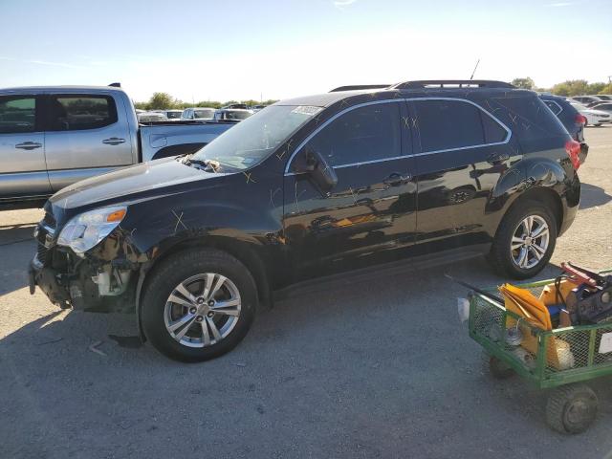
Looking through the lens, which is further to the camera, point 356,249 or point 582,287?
point 356,249

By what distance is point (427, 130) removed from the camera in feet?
13.5

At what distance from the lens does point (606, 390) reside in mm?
2949

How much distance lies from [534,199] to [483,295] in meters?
1.97

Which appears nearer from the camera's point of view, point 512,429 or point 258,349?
point 512,429

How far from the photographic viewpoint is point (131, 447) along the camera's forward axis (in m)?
2.55

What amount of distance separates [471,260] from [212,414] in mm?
3500

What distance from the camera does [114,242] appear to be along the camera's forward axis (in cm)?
314

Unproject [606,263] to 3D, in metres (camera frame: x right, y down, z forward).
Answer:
(3.16, 0.36, 5.14)

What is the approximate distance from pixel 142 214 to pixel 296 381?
1.47 m

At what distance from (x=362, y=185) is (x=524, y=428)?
195 centimetres

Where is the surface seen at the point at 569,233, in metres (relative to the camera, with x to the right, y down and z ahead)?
(3.40, 0.06, 6.31)

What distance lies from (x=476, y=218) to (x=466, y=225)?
0.12 meters

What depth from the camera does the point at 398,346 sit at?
140 inches

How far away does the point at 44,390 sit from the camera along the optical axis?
3.06 m

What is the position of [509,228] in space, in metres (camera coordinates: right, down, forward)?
(1.86, -0.01, 4.46)

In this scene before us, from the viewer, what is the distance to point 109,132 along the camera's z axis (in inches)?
265

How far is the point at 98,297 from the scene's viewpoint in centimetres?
320

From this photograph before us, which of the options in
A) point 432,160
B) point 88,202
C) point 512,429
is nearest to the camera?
point 512,429

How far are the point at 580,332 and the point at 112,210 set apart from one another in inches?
113

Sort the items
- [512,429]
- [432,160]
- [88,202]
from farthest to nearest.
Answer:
[432,160] > [88,202] > [512,429]

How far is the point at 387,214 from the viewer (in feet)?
12.8
